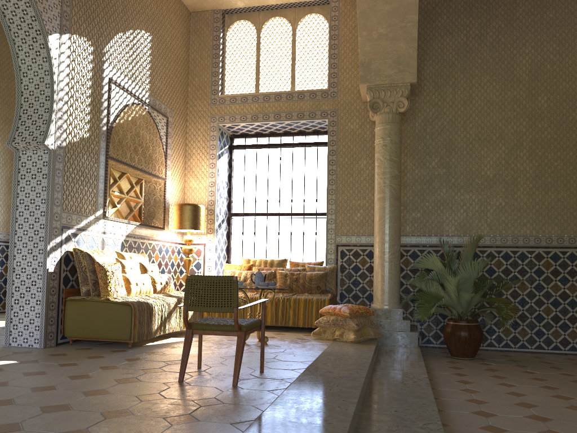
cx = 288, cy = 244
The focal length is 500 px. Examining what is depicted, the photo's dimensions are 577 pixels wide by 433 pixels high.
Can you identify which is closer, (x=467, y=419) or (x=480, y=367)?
(x=467, y=419)

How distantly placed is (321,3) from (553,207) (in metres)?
7.35

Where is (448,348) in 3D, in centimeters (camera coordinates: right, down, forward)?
(316, 205, 988)

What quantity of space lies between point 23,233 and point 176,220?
402 centimetres

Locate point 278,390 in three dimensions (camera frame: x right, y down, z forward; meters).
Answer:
(-0.11, 1.55, 5.31)

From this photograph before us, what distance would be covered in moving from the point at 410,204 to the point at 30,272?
7919 millimetres

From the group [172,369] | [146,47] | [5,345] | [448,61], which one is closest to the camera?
[172,369]

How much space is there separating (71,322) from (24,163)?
8.69 ft

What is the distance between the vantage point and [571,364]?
946cm

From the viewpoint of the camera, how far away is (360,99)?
1192 cm

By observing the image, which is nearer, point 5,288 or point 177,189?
point 177,189

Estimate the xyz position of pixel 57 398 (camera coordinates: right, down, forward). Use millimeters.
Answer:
(-2210, 1479, 4779)

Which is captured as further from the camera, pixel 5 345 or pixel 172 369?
pixel 5 345

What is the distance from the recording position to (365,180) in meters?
11.8

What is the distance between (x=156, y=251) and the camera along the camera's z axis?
11.3 metres

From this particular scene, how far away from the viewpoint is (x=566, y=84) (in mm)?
10949

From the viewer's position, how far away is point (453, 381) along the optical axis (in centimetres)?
772

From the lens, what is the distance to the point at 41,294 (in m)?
7.73

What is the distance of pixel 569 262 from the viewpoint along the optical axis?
10723 millimetres

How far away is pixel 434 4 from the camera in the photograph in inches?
460

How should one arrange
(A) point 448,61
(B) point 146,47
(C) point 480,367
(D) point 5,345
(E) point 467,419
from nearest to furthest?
1. (E) point 467,419
2. (D) point 5,345
3. (C) point 480,367
4. (B) point 146,47
5. (A) point 448,61

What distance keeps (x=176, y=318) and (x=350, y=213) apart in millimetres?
4865

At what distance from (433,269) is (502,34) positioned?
18.7ft
